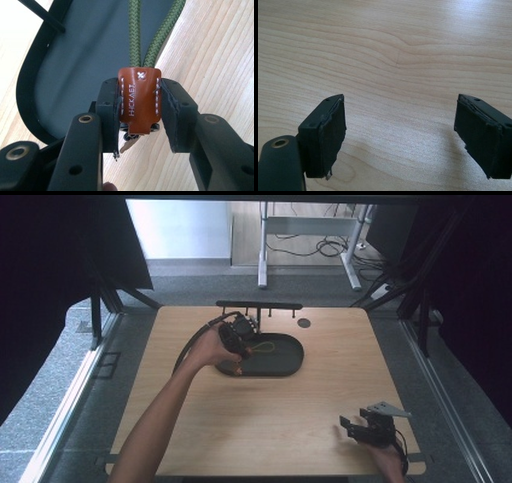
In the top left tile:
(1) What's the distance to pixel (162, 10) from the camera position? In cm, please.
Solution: 24.3 cm.
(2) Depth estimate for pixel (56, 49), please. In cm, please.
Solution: 26.4 cm.
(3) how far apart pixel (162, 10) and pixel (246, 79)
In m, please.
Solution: 0.148 m.
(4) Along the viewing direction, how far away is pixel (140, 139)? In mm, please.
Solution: 244 mm.
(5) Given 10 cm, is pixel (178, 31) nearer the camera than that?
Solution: No.
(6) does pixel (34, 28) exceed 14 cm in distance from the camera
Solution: Yes.
